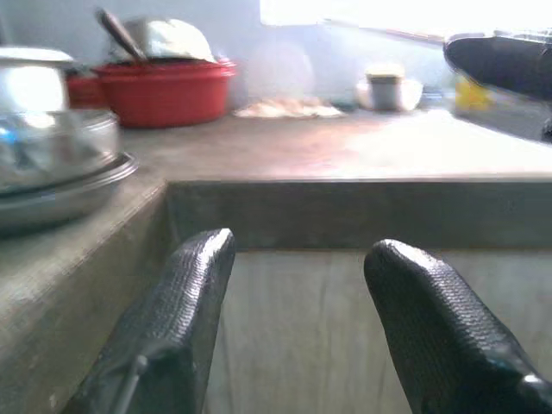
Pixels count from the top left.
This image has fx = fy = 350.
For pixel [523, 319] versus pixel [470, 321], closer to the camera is pixel [470, 321].
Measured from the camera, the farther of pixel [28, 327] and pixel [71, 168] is pixel [71, 168].
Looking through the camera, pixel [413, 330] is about 7.4 cm away.
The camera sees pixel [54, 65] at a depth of 43.9 cm.
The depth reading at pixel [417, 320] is 7.4 cm.
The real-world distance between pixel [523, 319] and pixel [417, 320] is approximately 43.5 cm.
